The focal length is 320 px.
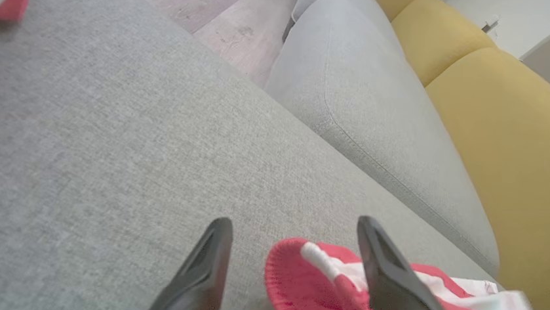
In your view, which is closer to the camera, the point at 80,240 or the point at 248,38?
the point at 80,240

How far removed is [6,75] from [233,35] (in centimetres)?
129.6

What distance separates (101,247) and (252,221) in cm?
7.3

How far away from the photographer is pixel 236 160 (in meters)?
0.192

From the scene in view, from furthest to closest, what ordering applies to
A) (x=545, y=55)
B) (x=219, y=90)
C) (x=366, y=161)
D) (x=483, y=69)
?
(x=545, y=55) > (x=483, y=69) > (x=366, y=161) > (x=219, y=90)

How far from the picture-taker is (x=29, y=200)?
4.27 inches

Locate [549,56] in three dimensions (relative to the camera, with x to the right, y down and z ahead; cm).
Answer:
(126.9, -46.4, 145.0)

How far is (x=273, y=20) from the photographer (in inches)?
70.76

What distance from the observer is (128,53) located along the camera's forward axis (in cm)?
19.8

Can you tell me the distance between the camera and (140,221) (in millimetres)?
128

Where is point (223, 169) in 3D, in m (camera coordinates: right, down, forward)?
(-0.028, 0.008, 0.178)

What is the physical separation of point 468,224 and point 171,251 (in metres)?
0.618

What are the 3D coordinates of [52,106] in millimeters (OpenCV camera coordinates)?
(-92, -20, 139)

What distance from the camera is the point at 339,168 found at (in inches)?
11.56

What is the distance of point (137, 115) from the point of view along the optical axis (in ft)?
0.545

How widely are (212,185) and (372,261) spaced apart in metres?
0.101

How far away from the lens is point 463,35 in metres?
1.539

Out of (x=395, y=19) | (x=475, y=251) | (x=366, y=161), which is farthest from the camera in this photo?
(x=395, y=19)

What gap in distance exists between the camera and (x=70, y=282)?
99mm

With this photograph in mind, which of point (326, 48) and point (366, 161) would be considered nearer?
point (366, 161)

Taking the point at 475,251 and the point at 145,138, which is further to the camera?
the point at 475,251

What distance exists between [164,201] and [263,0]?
1.956m

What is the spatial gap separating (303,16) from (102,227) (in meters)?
1.353
